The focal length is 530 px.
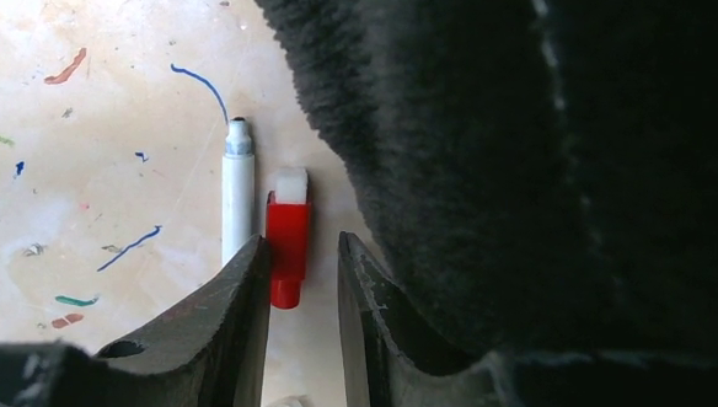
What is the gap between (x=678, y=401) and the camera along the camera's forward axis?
0.117 ft

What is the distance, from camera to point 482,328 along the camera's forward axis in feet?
0.251

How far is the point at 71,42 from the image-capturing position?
13.7 centimetres

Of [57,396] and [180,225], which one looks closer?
[57,396]

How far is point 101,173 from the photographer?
14.9 centimetres

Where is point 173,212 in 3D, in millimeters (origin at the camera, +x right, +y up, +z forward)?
(-55, -3, 155)

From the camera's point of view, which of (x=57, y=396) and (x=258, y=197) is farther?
(x=258, y=197)

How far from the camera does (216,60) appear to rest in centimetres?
14.3

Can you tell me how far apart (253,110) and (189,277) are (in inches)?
2.20

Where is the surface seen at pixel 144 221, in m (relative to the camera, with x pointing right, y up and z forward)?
(-0.064, -0.006, 0.155)

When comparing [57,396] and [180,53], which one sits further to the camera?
[180,53]

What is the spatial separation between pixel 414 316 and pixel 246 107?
0.084 meters

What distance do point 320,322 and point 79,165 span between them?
8.8 centimetres

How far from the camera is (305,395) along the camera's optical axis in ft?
0.594

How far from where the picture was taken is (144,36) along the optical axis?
0.139 metres

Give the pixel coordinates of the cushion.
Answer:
(560,121)

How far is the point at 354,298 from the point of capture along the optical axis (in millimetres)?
104

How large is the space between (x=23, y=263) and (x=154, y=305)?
41 mm

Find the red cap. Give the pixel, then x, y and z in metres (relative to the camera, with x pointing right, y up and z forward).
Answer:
[287,231], at (-0.021, -0.008, 0.150)
